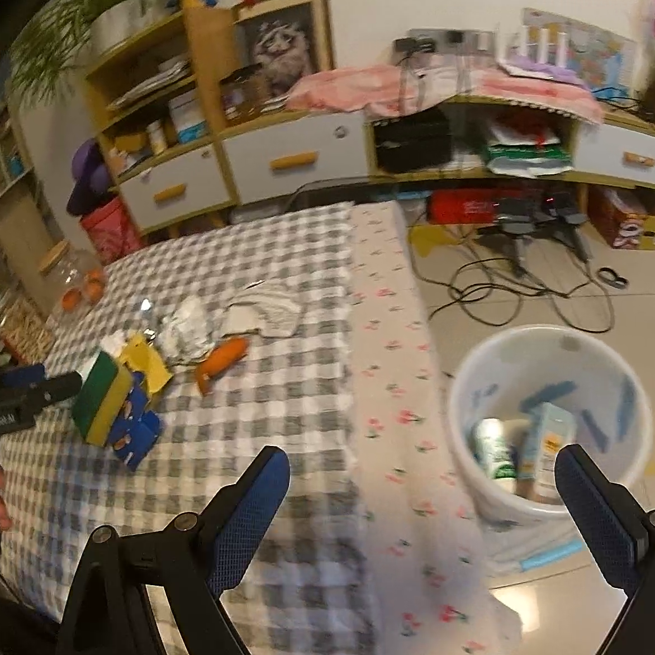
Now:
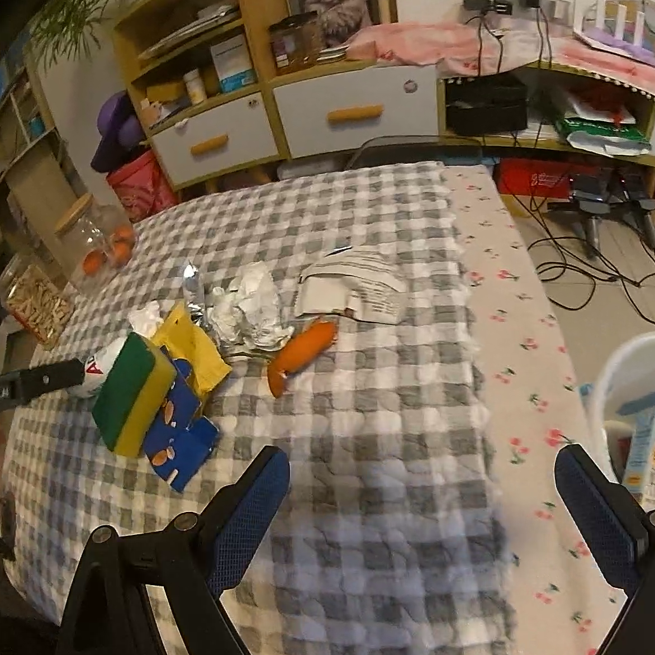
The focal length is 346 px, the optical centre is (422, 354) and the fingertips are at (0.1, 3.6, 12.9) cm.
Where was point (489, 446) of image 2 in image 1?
[349, 424]
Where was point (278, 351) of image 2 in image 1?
[204, 361]
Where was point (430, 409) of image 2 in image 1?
[307, 397]
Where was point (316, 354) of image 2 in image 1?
[231, 362]
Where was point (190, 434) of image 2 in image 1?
[142, 424]
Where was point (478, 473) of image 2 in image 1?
[338, 444]
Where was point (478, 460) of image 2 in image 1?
[339, 434]
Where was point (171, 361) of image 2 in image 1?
[131, 372]
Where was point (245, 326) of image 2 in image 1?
[182, 344]
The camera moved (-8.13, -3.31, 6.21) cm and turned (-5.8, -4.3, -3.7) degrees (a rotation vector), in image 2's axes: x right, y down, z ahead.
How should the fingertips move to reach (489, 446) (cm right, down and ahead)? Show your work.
Match in image 1: (349, 424)
Lens distortion: small
Without the rotation = (349, 424) rotated by (5.8, 4.3, 3.7) degrees = (373, 384)
Shift in x = 373 − 489 = -116 px
Pixels from centre = 373 − 422 = -49 px
Depth = (focal length × move right − pixels from centre × move ahead) / shift = (346 × (-8.13) − (-49) × 6.21) / (-116) = (-2812.98 − (-304.29)) / (-116) = -2508.69 / (-116) = 21.6 cm
Right of the camera ≈ 4.4 cm
Down from the camera ≈ 6.0 cm
Offset = (right, down, depth) − fingertips = (4.4, 6.0, 21.6) − (0.1, 3.6, 12.9) = (4.3, 2.4, 8.7) cm
Between the fingers? no
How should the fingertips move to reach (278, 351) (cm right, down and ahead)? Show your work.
Match in image 1: (204, 361)
Lens distortion: too large to triangulate
Estimated depth ≈ 23.8 cm
Right of the camera ≈ -10.6 cm
Down from the camera ≈ -0.2 cm
Offset = (right, down, depth) − fingertips = (-10.6, -0.2, 23.8) − (0.1, 3.6, 12.9) = (-10.7, -3.8, 10.9) cm
Between the fingers? no
